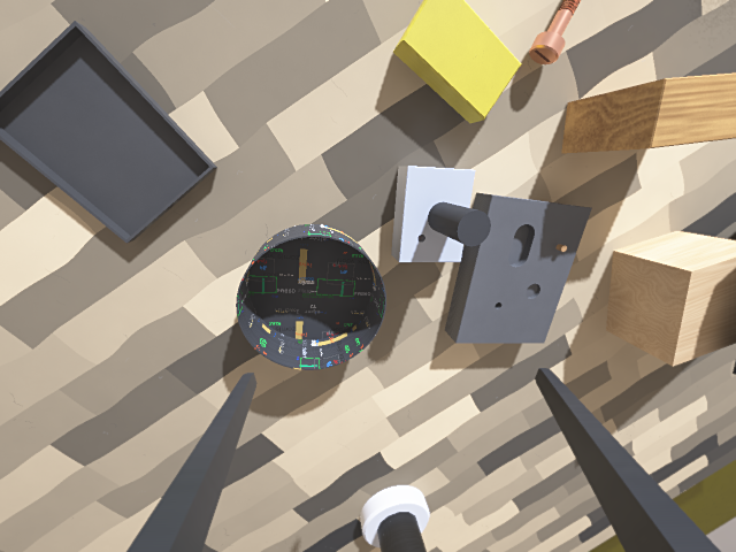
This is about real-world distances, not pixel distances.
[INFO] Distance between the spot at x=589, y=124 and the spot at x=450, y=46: 135 mm
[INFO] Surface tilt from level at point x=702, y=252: 90°
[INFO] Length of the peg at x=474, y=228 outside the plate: 52 mm
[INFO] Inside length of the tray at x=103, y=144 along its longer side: 100 mm
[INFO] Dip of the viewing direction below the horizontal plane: 67°
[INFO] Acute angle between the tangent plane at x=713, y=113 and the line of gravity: 90°
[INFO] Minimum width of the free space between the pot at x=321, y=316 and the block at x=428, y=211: 21 mm
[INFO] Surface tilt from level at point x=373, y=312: 90°
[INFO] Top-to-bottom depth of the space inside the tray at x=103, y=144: 9 mm
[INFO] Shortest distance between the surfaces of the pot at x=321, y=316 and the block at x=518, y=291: 85 mm
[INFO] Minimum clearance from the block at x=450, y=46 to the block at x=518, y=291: 58 mm
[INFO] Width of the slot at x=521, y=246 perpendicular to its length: 21 mm
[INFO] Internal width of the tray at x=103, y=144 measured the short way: 83 mm
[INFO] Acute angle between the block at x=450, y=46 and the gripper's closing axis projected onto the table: 35°
